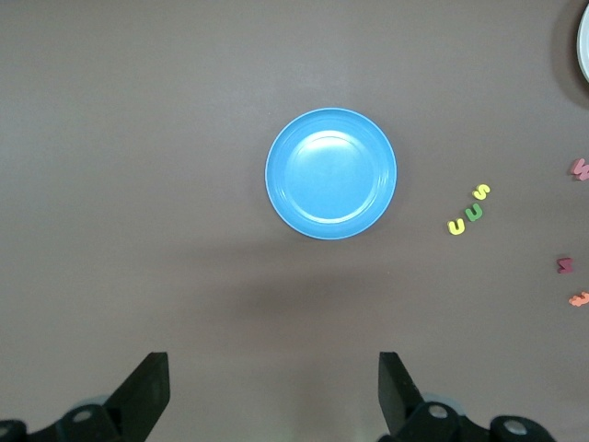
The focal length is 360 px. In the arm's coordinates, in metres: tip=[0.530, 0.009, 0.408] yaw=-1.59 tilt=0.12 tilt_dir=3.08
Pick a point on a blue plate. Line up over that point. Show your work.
Blue plate: pixel (331, 173)
Spot straight below the gripper: (292, 211)
Gap right in the image ≈ 0.062 m
Gap up in the image ≈ 0.056 m
Image right, in the arm's axes = (cos(yaw), sin(yaw)) = (cos(-1.59), sin(-1.59)) = (-0.019, -1.000)
Image up, in the arm's axes = (-sin(yaw), cos(yaw)) = (1.000, -0.019)
Move = gap right × image right + gap up × image up = 0.062 × (-0.019, -1.000) + 0.056 × (1.000, -0.019) = (0.055, -0.063) m
Goal = tip + move = (0.530, 0.009) + (0.055, -0.063) = (0.585, -0.054) m
Distance to move = √(0.055² + (-0.063)²) = 0.084 m
Lined up already (within 0.02 m)? 0.084 ≥ 0.02, so no
